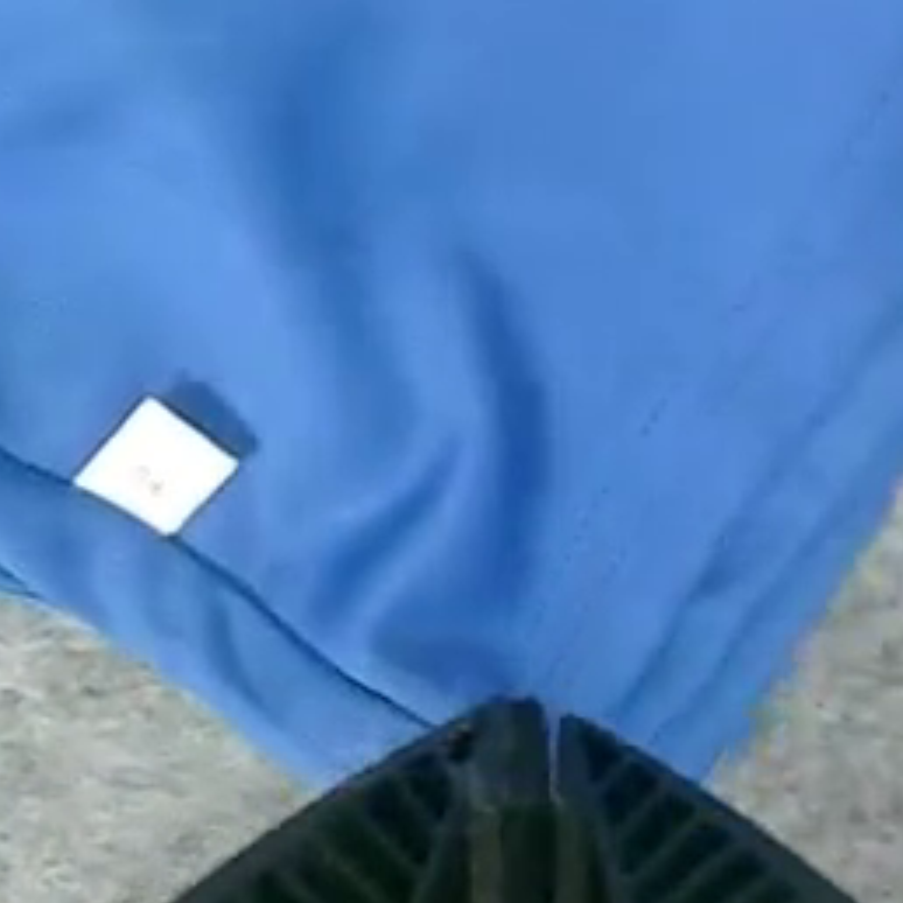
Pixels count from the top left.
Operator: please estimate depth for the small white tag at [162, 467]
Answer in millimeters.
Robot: 211
